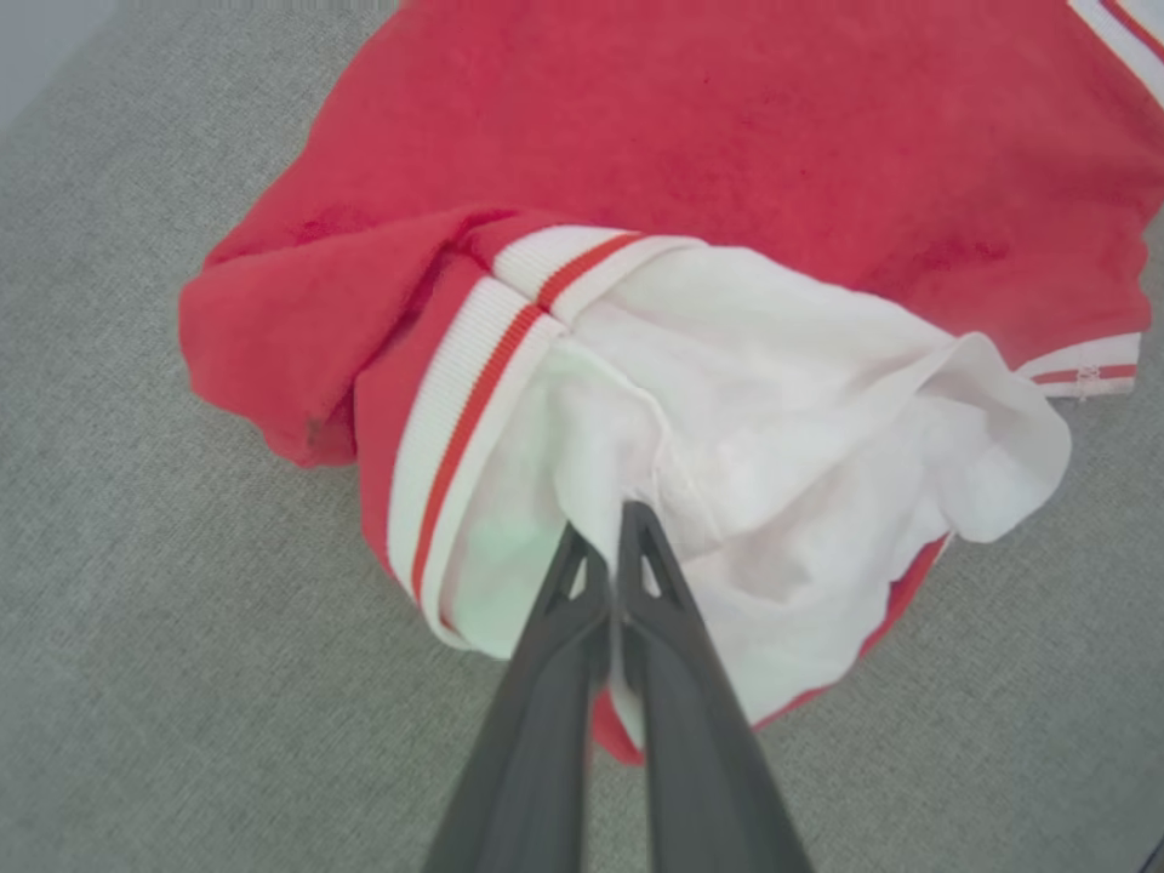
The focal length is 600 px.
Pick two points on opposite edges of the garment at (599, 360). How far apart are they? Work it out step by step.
Physical size ~ 23.6 cm
Endpoints: (188, 360), (1135, 360)
Apparent size = 1135 - 188 = 947 px
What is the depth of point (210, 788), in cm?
16.2
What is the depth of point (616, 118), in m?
0.147
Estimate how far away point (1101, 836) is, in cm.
16.5
